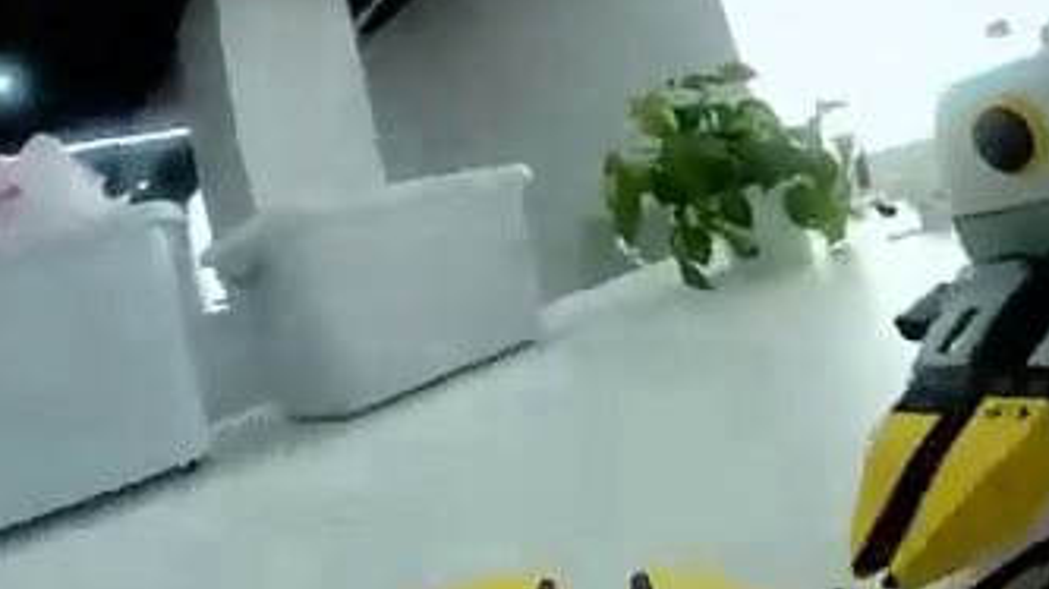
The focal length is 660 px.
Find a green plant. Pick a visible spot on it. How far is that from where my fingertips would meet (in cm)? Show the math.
Where the fingertips would meet: pixel (582, 505), depth ≈ 12.4 cm
Green plant: pixel (710, 146), depth ≈ 93.5 cm
Ahead = object depth − fingertip depth = 93.5 − 12.4 = 81.1 cm
Right of the fingertips ≈ 16.7 cm
Down from the fingertips ≈ -19.9 cm
Straight-line distance = √(ahead² + right² + down²) = √(81.1² + 16.7² + (-19.9)²) = 85.2 cm
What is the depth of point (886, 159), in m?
2.357
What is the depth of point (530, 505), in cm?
33.0
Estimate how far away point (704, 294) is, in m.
0.933
